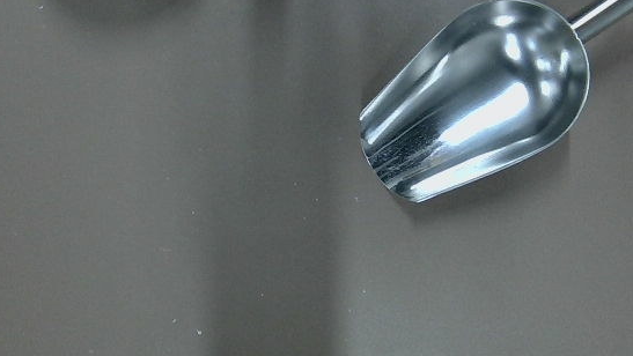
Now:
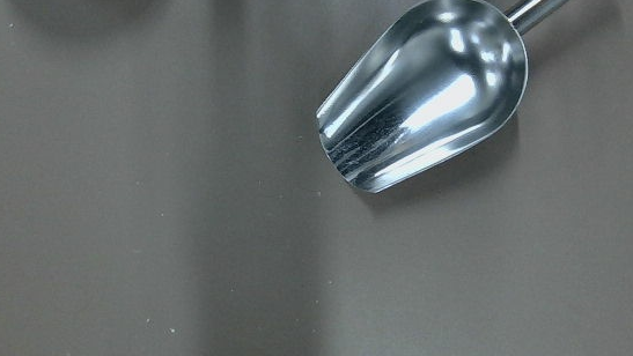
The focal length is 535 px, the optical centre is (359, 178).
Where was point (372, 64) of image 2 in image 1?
[420, 67]
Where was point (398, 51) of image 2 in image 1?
[449, 55]
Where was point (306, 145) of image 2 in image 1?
[345, 147]
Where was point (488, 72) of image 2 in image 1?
[543, 81]
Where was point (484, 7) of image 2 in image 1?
[544, 12]
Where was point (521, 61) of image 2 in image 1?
[581, 72]
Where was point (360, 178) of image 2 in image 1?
[401, 186]
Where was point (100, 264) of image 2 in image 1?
[126, 260]
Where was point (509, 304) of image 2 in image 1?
[550, 324]
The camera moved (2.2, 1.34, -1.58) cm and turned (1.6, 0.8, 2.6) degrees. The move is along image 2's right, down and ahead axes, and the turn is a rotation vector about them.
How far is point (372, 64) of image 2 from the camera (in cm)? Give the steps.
Match in image 1: (420, 67)
Lens distortion: small
Corrected for the turn = (420, 67) rotated by (-1.6, -0.8, -2.6) degrees = (407, 80)
Parallax in x = 407 - 372 = 35 px
Pixels from centre = 407 - 359 = 48 px
Depth = (focal length * move right - pixels from centre * move ahead) / parallax = (535 * 2.2 - 48 * (-1.58)) / 35 = (1177 - (-75.84)) / 35 = 1252.84 / 35 = 35.8 cm
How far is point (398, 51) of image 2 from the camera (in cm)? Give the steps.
Match in image 1: (449, 55)
Lens distortion: small
Corrected for the turn = (449, 55) rotated by (-1.6, -0.8, -2.6) degrees = (436, 67)
Parallax in x = 436 - 398 = 38 px
Pixels from centre = 436 - 359 = 77 px
Depth = (focal length * move right - pixels from centre * move ahead) / parallax = (535 * 2.2 - 77 * (-1.58)) / 38 = (1177 - (-121.66)) / 38 = 1298.66 / 38 = 34.2 cm
